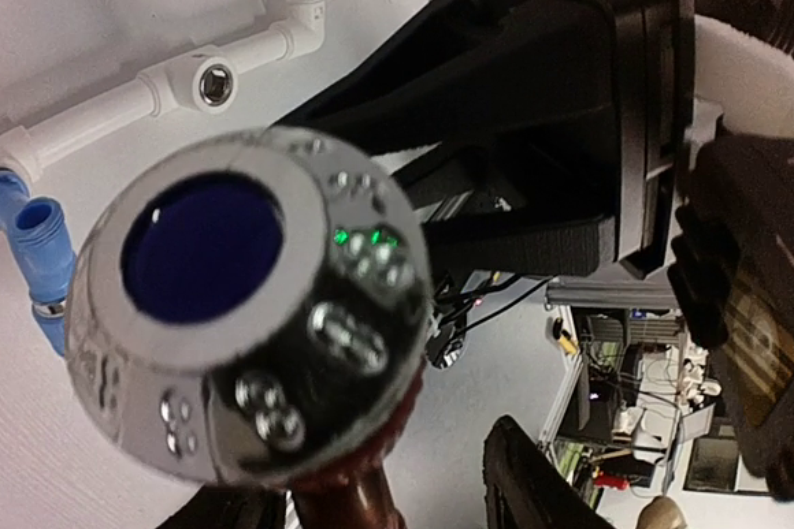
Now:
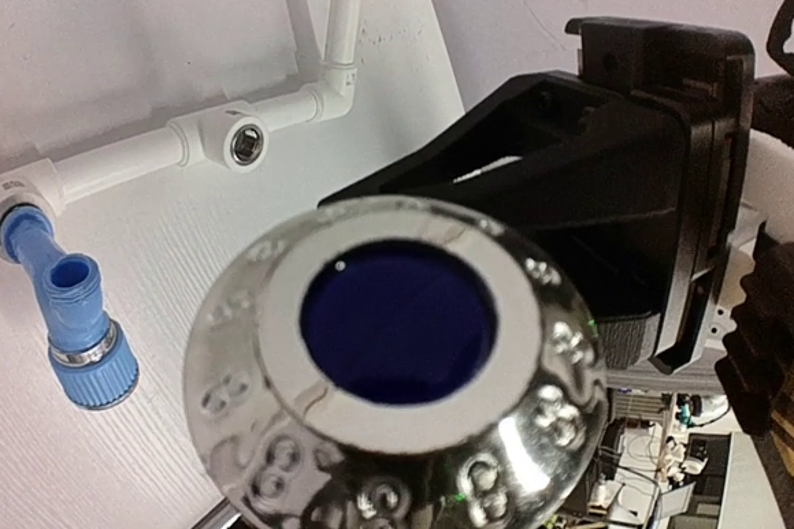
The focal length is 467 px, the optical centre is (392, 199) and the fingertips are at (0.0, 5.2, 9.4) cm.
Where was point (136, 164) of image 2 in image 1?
[108, 119]
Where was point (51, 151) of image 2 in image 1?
[24, 118]
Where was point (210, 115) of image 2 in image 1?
[177, 62]
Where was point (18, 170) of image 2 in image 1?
out of view
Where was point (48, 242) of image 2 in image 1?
[23, 201]
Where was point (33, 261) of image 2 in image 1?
[7, 220]
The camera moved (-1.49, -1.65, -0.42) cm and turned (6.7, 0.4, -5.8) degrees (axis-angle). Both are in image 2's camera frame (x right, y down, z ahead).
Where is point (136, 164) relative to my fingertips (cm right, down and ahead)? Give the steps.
In image 1: (108, 119)
Lens distortion: too large to triangulate
Depth by eye: about 25.7 cm
Right of the camera: about -15.8 cm
Down from the camera: about -2.2 cm
Offset = (right, down, depth) - fingertips = (-15.8, -2.2, 25.7) - (0.0, 5.2, 9.4) = (-15.8, -7.4, 16.3) cm
Would the fingertips close on that exact spot? no
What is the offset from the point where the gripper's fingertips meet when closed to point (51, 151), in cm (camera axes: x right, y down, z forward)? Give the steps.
In image 1: (24, 118)
Lens distortion: too large to triangulate
Depth by eye: about 23.3 cm
Right of the camera: about -21.0 cm
Down from the camera: about -3.0 cm
Offset = (right, down, depth) - fingertips = (-21.0, -3.0, 23.3) - (0.0, 5.2, 9.4) = (-21.0, -8.2, 13.9) cm
Would the fingertips close on that exact spot? no
